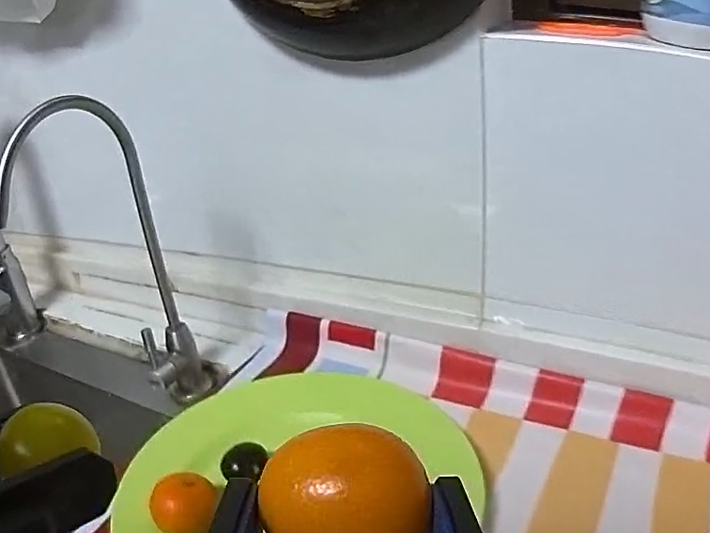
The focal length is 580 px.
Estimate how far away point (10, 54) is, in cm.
51.3
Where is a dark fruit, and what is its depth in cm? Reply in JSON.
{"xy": [248, 453], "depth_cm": 34.5}
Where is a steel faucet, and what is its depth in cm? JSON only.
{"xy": [180, 368], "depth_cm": 45.5}
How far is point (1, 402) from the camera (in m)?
0.503
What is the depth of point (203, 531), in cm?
30.6
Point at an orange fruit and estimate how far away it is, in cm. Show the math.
Pixel: (342, 495)
Opposite edges: (258, 497), (429, 497)
Apparent size = 429 - 258 = 171 px
Actual size: about 3.5 cm
Distance from the camera = focal length * actual size / apparent size = 580 * 3.5 / 171 = 11.9 cm
